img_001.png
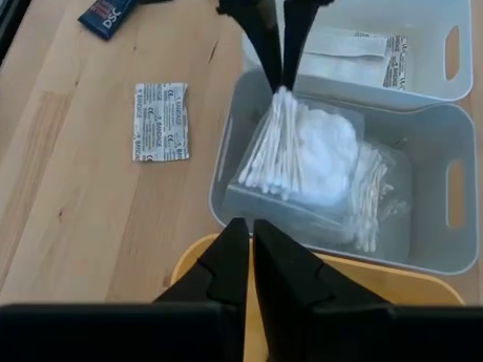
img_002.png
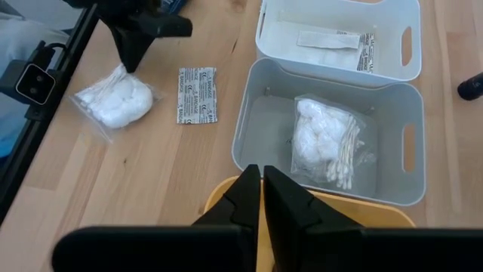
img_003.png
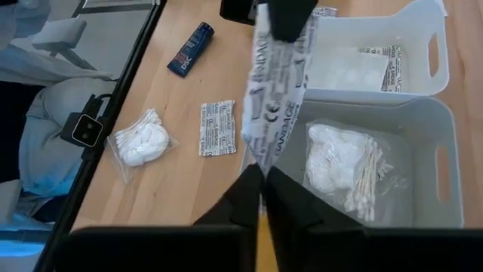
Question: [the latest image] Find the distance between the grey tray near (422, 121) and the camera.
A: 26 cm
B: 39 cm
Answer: A

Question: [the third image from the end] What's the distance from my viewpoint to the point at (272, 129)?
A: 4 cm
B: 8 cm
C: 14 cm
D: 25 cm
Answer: D

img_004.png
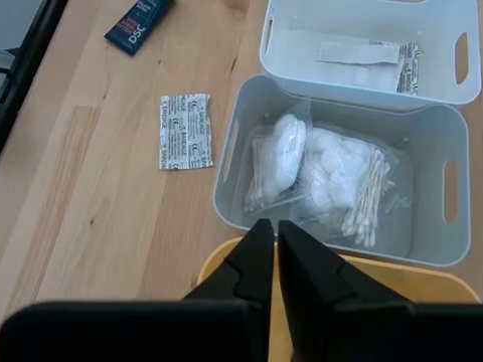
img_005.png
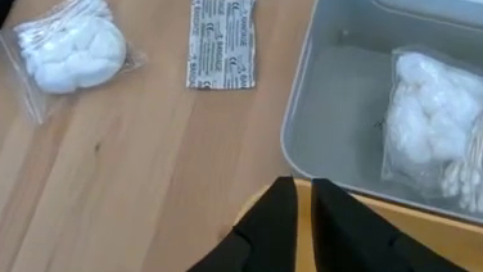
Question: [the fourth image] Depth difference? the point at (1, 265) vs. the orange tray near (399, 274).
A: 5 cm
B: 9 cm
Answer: B

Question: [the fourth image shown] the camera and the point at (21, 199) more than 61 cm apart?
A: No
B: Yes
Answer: A

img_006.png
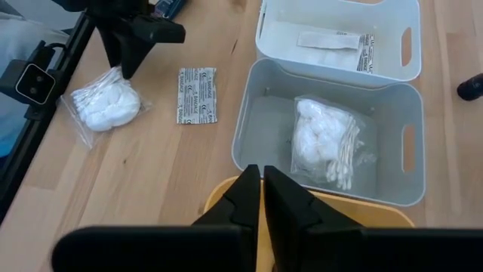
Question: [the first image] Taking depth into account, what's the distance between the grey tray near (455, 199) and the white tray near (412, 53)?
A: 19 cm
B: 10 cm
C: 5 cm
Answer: A

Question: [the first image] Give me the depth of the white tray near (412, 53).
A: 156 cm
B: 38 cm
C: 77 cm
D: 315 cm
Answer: B

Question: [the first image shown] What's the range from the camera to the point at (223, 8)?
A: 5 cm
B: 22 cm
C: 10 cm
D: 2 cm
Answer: B

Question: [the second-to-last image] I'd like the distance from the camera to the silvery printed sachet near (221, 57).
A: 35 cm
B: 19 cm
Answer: A

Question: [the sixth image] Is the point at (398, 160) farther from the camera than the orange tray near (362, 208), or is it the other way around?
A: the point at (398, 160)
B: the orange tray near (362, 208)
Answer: A

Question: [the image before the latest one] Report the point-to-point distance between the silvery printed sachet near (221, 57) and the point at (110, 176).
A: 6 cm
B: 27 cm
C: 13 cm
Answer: C

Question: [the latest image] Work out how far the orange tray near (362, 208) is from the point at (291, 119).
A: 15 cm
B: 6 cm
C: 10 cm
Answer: A

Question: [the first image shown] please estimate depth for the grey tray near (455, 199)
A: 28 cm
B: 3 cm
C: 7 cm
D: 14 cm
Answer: A

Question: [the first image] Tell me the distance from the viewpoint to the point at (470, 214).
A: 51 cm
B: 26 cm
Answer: B

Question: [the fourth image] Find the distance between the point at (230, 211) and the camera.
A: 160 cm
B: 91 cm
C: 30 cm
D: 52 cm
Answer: C

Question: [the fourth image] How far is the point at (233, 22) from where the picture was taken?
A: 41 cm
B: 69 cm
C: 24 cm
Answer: A

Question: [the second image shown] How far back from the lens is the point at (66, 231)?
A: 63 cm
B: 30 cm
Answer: B

